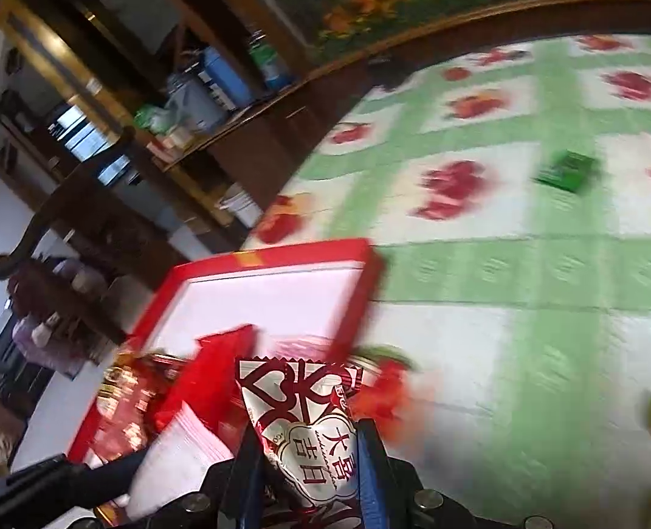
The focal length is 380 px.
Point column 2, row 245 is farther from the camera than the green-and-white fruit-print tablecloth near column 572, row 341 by 330 centimeters.
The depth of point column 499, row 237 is 24 centimeters.
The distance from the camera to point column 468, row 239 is 26 centimeters.
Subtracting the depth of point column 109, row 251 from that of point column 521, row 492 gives -55 centimeters.
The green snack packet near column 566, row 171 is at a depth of 23 centimeters.
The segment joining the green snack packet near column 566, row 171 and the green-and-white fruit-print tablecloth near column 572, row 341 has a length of 14 centimeters.
